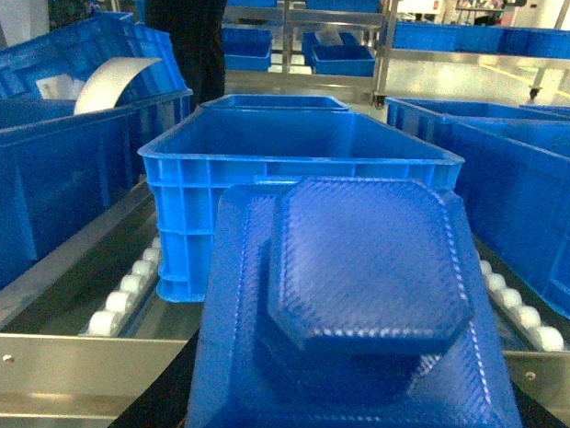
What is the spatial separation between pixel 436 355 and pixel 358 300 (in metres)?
0.017

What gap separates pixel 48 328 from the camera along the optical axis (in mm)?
375

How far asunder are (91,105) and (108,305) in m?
0.417

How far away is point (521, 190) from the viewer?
0.470 metres

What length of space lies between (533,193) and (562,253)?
0.086m

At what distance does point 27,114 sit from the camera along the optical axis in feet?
2.328

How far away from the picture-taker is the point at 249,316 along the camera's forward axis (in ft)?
0.231

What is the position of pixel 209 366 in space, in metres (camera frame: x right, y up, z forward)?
(-0.014, -0.028, 0.068)

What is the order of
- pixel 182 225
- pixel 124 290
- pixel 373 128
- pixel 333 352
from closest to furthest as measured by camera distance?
pixel 333 352 < pixel 182 225 < pixel 124 290 < pixel 373 128

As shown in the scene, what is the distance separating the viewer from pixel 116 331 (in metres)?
0.376

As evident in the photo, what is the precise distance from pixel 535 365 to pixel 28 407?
0.465 meters

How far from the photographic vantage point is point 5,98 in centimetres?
70.9

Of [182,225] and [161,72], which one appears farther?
[161,72]

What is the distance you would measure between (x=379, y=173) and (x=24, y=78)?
0.749 metres

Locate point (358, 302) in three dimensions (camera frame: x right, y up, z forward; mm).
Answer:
(12, -15, 63)

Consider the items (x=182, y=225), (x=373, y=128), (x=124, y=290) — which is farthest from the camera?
(x=373, y=128)

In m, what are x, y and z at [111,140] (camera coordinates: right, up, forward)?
(-0.294, 0.125, 0.641)

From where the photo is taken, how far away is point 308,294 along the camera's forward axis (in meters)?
0.063

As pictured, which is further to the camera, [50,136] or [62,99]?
[62,99]

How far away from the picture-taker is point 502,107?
104.6 centimetres

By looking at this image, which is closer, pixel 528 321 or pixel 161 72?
pixel 528 321

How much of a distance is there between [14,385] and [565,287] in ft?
1.835

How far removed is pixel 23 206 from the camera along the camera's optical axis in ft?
1.376
